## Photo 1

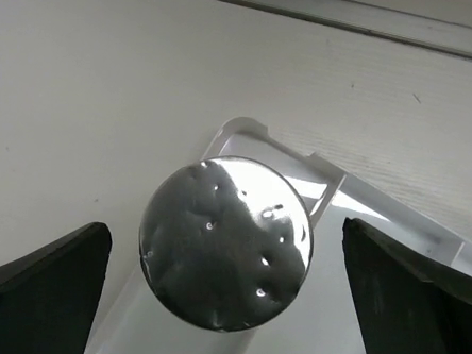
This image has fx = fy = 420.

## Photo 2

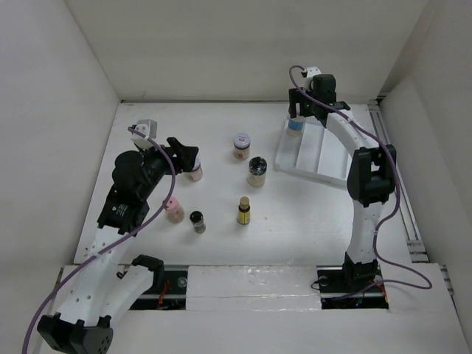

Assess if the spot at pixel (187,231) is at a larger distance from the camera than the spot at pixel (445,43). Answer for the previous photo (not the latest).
No.
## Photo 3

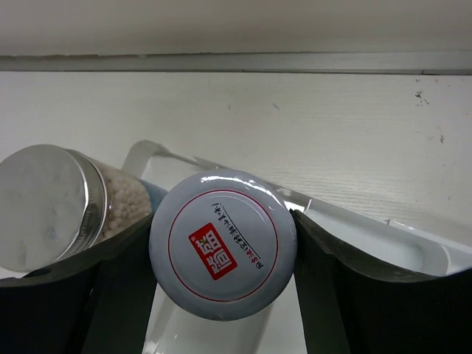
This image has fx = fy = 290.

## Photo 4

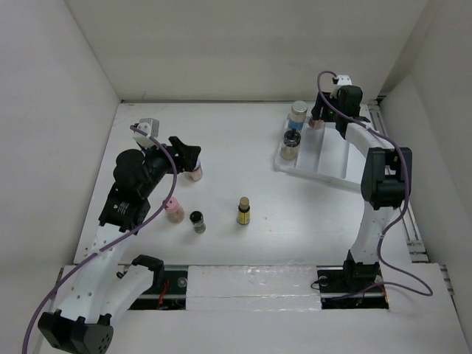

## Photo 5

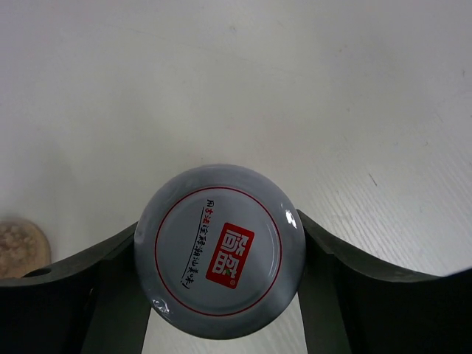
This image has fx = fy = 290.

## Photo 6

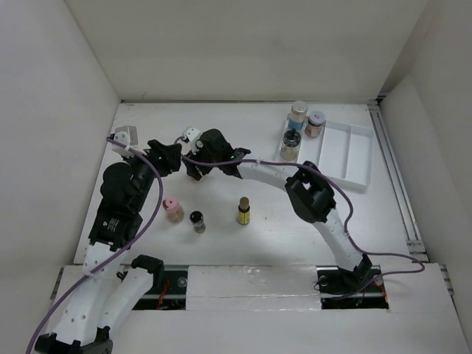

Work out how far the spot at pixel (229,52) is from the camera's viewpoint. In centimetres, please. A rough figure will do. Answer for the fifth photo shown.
22 cm.
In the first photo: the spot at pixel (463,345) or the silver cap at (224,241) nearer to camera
The spot at pixel (463,345).
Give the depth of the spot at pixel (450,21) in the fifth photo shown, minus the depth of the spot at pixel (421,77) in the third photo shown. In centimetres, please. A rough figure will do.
-6 cm.
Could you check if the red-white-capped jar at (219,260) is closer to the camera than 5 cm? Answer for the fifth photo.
No.
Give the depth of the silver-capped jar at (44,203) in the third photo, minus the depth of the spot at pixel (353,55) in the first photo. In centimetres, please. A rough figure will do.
-17 cm.
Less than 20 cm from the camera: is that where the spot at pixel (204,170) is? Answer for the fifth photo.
Yes.
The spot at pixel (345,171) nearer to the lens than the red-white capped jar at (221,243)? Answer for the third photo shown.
No.
